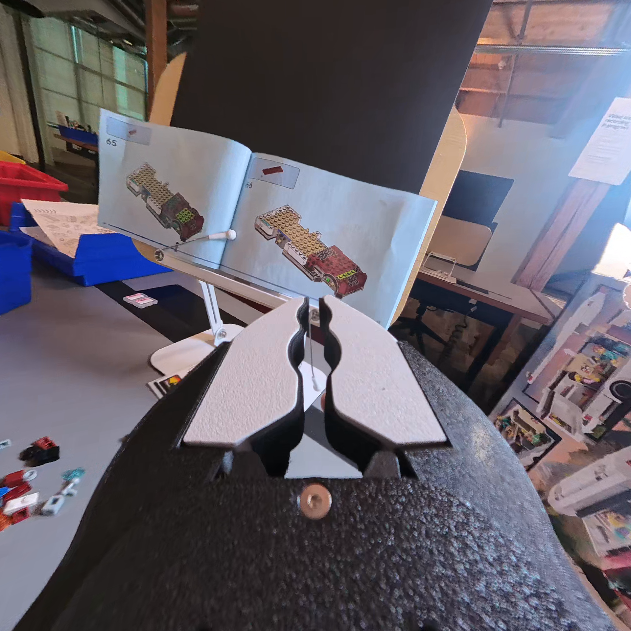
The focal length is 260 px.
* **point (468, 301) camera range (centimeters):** 138.5
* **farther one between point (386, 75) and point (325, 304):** point (386, 75)
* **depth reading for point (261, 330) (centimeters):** 10.1
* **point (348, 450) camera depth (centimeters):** 7.3
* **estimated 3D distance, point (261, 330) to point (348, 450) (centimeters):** 5.1
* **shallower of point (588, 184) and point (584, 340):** point (584, 340)
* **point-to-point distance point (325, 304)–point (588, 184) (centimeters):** 257.0
